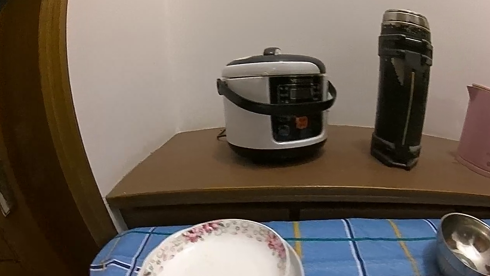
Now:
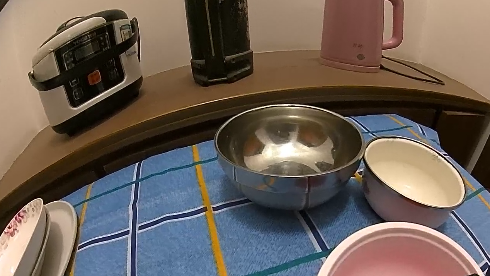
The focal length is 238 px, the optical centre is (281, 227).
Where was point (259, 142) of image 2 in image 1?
[452, 239]
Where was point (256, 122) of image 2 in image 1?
[453, 225]
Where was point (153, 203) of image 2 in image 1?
[378, 264]
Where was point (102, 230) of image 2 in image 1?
[332, 274]
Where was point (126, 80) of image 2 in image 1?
[323, 135]
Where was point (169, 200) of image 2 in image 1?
[390, 265]
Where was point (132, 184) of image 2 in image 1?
[349, 240]
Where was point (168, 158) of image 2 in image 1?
[374, 226]
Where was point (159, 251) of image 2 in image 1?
out of view
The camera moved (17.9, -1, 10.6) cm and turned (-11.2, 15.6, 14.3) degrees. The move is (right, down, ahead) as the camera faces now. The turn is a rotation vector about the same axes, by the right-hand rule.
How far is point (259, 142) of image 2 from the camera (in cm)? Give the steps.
Match in image 1: (452, 239)
Lens distortion: too large to triangulate
Depth ~ 22.2 cm
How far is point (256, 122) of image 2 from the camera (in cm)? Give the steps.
Match in image 1: (453, 225)
Lens distortion: too large to triangulate
Depth ~ 22.5 cm
